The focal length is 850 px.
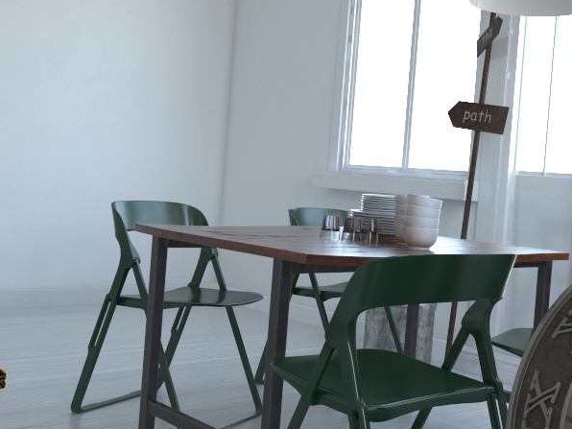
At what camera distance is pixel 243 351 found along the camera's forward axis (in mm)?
4230

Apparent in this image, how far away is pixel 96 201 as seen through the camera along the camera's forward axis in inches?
276

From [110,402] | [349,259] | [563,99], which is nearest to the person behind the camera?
[349,259]

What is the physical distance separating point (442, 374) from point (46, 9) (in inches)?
196

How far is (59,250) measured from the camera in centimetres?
685

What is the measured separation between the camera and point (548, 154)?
17.2 feet

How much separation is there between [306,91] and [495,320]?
8.31 ft

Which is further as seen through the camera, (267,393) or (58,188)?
(58,188)

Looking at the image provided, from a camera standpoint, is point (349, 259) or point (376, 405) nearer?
point (376, 405)

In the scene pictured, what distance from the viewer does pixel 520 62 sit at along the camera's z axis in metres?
5.38

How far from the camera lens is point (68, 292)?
22.6 ft

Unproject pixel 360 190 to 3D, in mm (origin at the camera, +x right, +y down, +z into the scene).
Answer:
(543, -175, 6181)

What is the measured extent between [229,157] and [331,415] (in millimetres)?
3849

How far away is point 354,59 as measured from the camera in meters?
6.57

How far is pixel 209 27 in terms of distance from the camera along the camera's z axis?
24.8 feet

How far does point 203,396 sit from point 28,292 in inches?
109

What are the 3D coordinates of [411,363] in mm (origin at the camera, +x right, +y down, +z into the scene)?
(419, 496, 2841)

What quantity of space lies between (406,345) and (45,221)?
347 centimetres

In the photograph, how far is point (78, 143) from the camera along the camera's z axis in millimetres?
6862

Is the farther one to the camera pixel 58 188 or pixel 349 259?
pixel 58 188

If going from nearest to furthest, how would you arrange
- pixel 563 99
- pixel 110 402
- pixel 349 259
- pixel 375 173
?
pixel 349 259 → pixel 110 402 → pixel 563 99 → pixel 375 173

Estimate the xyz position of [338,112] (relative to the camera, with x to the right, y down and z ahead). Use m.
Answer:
(0.41, -0.79, 6.61)

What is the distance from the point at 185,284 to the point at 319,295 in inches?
131
